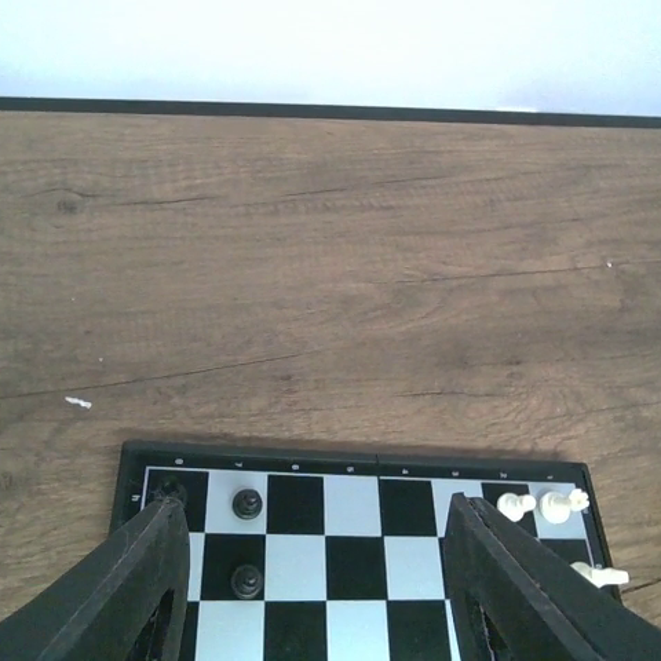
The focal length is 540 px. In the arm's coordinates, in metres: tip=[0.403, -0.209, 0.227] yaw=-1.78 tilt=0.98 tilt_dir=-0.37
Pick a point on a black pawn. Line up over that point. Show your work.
Black pawn: pixel (247, 581)
Where the gripper would land: (227, 606)
Offset right in the picture ≈ 0.009 m
Offset up in the picture ≈ 0.011 m
Picture right, in the arm's axes = (cos(yaw), sin(yaw)) = (cos(-1.78), sin(-1.78)) = (-0.208, -0.978)
Picture up, in the arm's axes = (-sin(yaw), cos(yaw)) = (0.978, -0.208)
Move = offset right × picture right + offset up × picture up = 0.009 × (-0.208, -0.978) + 0.011 × (0.978, -0.208) = (0.009, -0.011) m
Target = tip + move = (0.403, -0.209) + (0.009, -0.011) = (0.412, -0.220) m
Length of the move = √(0.009² + (-0.011)²) = 0.014 m
Already lined up (within 0.02 m)? 0.014 < 0.02, so yes
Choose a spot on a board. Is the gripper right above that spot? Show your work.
Board: pixel (344, 537)
Where the gripper would land: (227, 606)
Offset right in the picture ≈ 0.060 m
Offset up in the picture ≈ 0.033 m
Picture right, in the arm's axes = (cos(yaw), sin(yaw)) = (cos(-1.78), sin(-1.78)) = (-0.208, -0.978)
Picture up, in the arm's axes = (-sin(yaw), cos(yaw)) = (0.978, -0.208)
Move = offset right × picture right + offset up × picture up = 0.060 × (-0.208, -0.978) + 0.033 × (0.978, -0.208) = (0.020, -0.066) m
Target = tip + move = (0.403, -0.209) + (0.020, -0.066) = (0.423, -0.275) m
Length of the move = √(0.020² + (-0.066)²) = 0.069 m
Lined up (within 0.02 m)? 0.069 ≥ 0.02, so no
